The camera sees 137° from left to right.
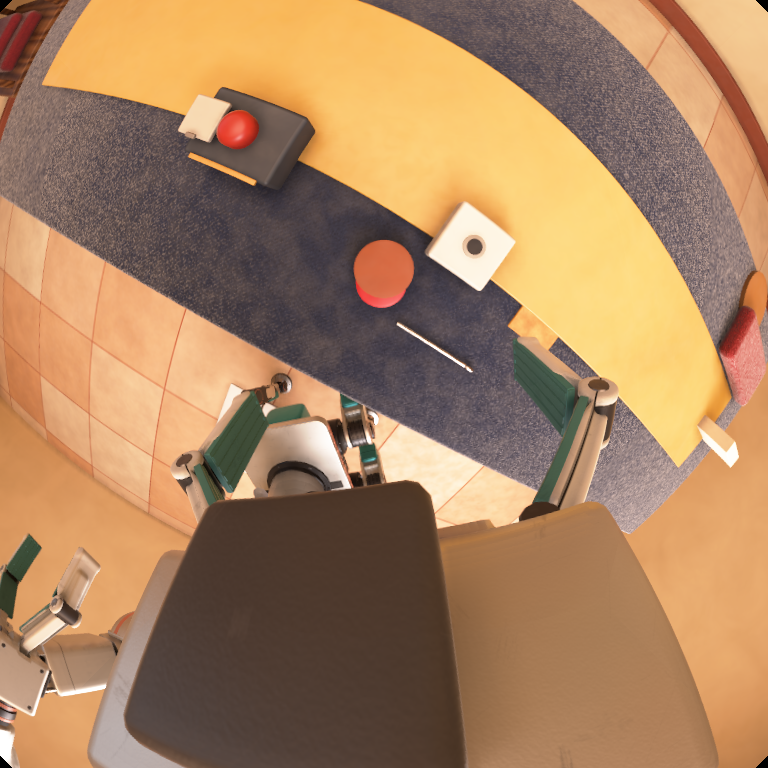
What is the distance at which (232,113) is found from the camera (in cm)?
24.5

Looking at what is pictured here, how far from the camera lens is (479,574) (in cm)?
4.2

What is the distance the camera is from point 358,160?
34.9 cm

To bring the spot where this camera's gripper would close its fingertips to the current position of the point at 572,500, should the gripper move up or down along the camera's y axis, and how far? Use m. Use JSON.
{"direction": "down", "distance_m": 0.032}

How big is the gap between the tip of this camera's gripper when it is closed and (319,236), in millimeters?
317

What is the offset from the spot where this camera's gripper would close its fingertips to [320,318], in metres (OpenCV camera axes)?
(-0.092, -0.095, 0.284)

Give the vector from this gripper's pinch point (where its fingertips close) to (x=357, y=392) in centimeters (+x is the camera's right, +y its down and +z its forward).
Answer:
(-4.2, 1.4, 34.1)

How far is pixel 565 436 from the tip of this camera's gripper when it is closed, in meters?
0.103

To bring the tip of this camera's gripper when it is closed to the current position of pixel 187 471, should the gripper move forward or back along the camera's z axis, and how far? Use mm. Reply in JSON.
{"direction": "back", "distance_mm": 59}

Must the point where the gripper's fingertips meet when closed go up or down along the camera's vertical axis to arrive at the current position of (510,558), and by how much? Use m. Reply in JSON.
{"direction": "down", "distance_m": 0.028}

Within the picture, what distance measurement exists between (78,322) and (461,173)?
1.939 metres

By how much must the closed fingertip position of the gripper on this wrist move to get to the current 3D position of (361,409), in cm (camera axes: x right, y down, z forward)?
(-6.6, 7.5, 77.3)

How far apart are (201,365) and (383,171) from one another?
4.232ft

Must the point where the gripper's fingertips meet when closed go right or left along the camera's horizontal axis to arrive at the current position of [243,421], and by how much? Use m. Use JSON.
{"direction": "left", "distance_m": 0.073}

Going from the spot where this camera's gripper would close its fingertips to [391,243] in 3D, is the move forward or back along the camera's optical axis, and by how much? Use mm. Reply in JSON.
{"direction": "forward", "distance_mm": 220}

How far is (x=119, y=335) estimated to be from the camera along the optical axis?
122.3 centimetres

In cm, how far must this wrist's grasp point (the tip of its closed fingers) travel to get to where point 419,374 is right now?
33.5

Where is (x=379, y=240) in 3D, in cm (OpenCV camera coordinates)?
(-0.6, -18.7, 39.1)

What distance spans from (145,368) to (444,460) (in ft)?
5.268

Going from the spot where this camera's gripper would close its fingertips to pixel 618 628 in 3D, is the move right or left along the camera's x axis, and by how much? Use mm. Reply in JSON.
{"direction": "right", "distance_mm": 32}
